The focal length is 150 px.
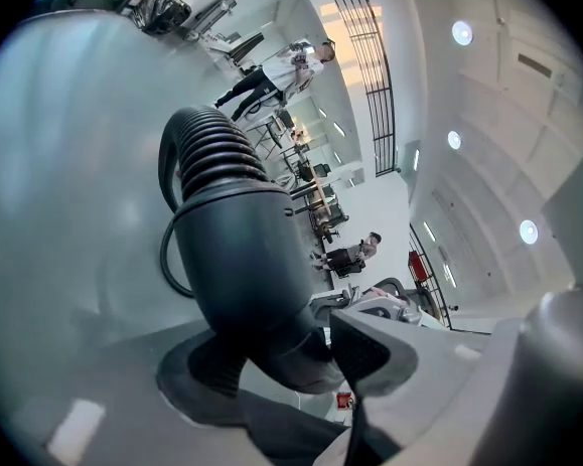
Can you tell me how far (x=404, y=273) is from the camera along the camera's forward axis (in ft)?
11.591

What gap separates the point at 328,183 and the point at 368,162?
62.23 inches

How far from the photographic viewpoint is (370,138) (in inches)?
154.39

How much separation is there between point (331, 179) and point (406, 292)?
4668mm

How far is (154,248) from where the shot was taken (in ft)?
1.980

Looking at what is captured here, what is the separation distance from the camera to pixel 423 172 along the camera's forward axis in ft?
16.244

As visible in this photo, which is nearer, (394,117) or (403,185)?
(394,117)

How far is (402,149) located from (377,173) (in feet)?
4.460

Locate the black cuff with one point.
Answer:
(251,269)

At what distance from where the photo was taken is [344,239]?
183.15 inches

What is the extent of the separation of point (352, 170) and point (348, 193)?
845mm

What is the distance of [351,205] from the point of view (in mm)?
5041

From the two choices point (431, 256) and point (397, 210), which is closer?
point (397, 210)

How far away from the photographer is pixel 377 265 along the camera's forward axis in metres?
3.938

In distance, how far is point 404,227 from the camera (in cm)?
398.9

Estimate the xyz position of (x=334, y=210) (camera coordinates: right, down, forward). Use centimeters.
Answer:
(130.1, -67.0, 447.9)

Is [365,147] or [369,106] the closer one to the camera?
[369,106]

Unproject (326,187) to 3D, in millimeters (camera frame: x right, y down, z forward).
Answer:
(1189, -1536, 4989)
